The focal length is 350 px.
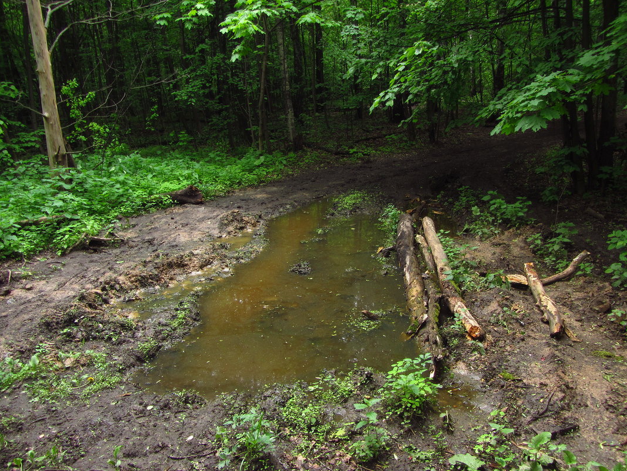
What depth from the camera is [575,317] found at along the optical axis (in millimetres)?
4559

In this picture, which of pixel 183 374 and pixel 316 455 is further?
pixel 183 374

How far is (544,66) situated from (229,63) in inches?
546

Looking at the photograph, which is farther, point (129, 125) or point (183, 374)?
point (129, 125)

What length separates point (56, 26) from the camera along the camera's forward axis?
17585 millimetres

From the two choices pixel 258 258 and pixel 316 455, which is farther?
pixel 258 258

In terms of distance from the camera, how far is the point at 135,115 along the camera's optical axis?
85.8 ft

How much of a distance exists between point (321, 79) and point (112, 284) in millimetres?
20430

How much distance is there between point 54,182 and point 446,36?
10192mm

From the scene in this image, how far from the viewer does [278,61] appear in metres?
17.9

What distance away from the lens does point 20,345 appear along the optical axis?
4.30 metres

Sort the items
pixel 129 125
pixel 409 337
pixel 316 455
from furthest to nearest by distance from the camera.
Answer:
1. pixel 129 125
2. pixel 409 337
3. pixel 316 455

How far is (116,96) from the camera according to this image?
71.1ft

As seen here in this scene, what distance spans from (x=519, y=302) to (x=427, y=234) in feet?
8.77

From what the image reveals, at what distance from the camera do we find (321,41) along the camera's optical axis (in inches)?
704

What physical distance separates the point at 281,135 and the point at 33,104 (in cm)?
1060

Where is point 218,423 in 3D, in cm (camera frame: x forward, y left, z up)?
(344, 92, -182)

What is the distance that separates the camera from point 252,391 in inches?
155

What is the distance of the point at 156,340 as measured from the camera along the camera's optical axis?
15.8 ft

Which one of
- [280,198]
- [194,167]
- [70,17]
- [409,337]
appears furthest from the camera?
[70,17]

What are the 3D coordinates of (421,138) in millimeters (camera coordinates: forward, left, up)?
(17246, -5251, 4736)

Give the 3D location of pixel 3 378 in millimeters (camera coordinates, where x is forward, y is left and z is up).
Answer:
(3775, 3295, -1518)

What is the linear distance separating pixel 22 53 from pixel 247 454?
26.8 m
